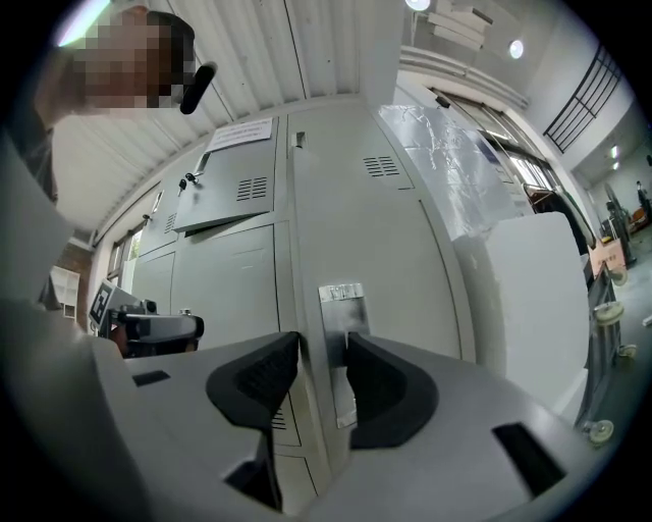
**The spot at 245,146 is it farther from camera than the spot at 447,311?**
yes

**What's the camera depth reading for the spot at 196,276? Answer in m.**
0.275

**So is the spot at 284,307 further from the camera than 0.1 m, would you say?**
yes

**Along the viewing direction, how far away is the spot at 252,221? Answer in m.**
0.296

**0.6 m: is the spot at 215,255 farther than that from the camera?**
no

